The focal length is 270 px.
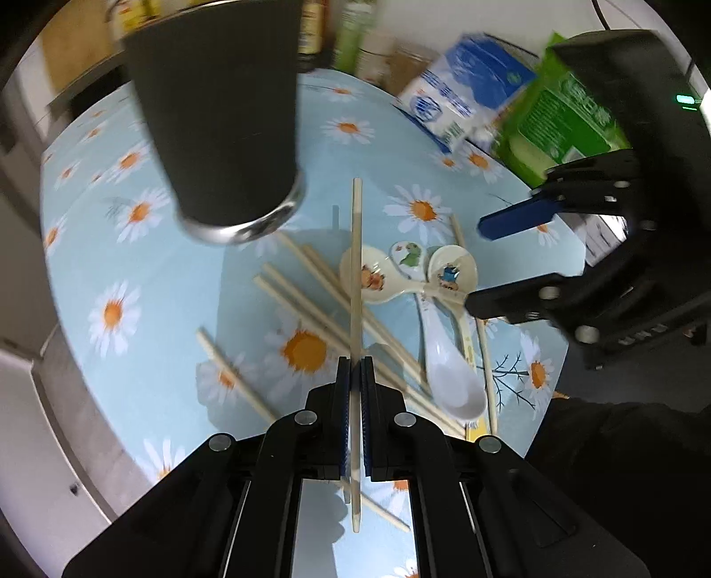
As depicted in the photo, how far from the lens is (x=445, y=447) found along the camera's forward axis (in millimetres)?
65

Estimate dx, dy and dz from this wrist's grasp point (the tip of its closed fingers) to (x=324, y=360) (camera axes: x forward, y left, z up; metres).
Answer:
(0.039, 0.020, -0.005)

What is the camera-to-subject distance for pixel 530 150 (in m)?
0.255

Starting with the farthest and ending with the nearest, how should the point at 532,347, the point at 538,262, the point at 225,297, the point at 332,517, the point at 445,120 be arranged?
1. the point at 445,120
2. the point at 538,262
3. the point at 532,347
4. the point at 225,297
5. the point at 332,517

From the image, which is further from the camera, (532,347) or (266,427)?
(532,347)

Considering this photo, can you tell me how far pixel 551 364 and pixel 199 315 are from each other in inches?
11.26

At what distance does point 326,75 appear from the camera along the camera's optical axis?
315mm

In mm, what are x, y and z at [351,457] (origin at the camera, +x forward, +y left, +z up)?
(123, 3, -81)

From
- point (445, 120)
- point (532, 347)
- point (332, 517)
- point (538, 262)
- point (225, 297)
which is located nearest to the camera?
point (332, 517)

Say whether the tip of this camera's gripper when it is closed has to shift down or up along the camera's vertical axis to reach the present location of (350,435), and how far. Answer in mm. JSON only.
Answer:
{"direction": "down", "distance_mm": 35}

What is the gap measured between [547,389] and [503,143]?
0.971ft

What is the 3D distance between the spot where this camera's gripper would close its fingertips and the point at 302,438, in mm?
62

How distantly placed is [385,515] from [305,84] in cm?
47.8

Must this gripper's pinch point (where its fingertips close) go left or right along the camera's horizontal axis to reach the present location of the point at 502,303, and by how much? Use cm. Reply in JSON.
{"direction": "right", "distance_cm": 7.0}

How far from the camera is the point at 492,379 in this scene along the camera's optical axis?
179 mm

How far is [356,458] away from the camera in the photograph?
12.3 cm

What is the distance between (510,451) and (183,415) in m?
0.177

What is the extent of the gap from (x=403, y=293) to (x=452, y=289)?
0.039 meters

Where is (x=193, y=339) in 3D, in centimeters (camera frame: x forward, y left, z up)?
(15.9, 10.9, -2.8)

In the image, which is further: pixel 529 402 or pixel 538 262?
pixel 538 262

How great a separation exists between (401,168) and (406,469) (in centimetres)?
25.5

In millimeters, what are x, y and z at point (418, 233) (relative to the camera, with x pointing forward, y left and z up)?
(220, -51, 53)

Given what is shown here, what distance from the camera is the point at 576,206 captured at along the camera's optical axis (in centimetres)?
11.8

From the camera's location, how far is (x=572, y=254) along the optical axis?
0.255 meters

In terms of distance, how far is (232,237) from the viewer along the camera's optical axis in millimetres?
187

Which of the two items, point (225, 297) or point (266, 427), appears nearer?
point (266, 427)

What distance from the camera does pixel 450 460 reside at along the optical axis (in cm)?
6.0
